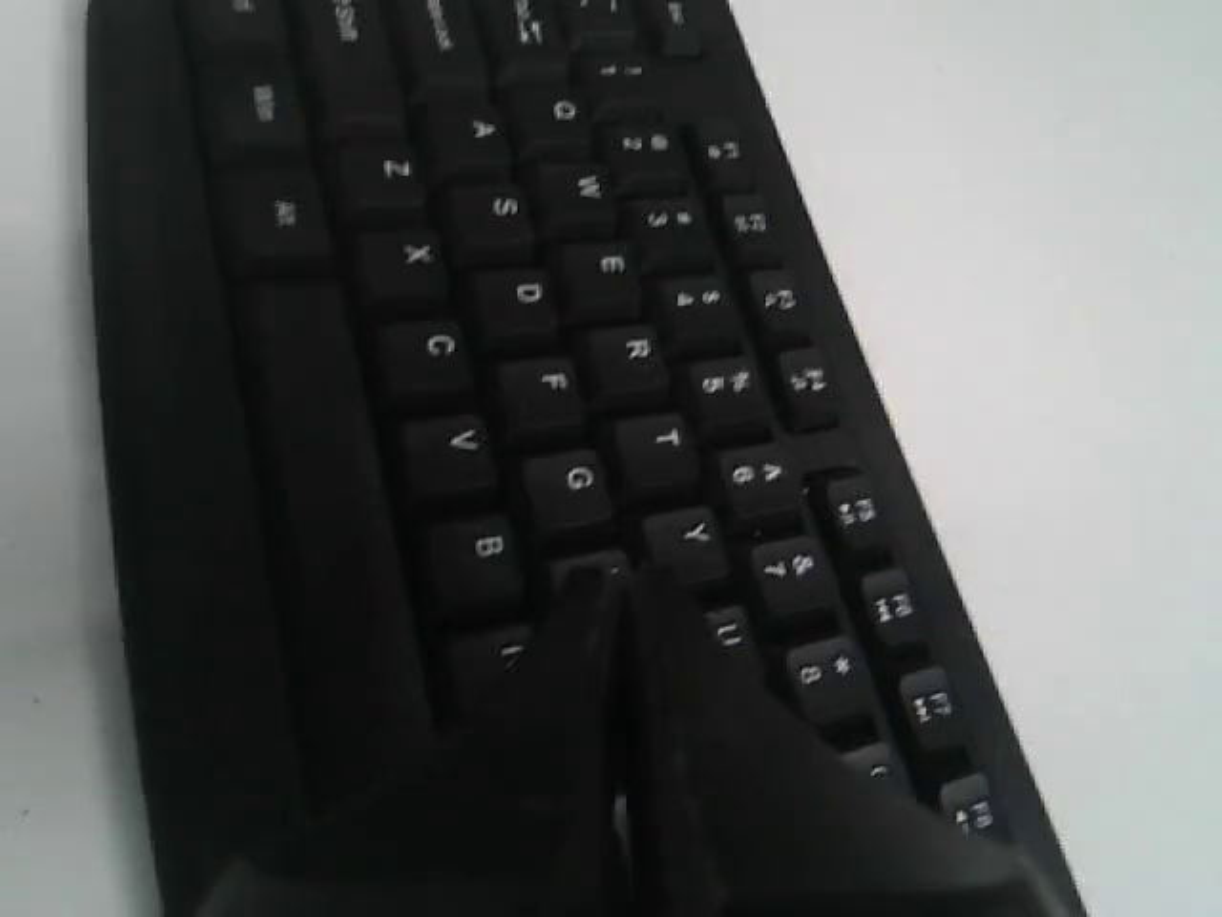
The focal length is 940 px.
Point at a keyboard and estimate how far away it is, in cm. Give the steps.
Pixel: (472, 316)
Opposite edges: (107, 458), (895, 446)
Size in the image = √((895 - 107)² + (458 - 446)²) = 788 px
Real size ≈ 14.4 cm
Depth = focal length × real size / size in the image = 940 × 14.4 / 788 = 17.2 cm
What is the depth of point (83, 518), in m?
0.152
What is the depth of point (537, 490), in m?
0.160
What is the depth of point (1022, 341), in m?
0.251
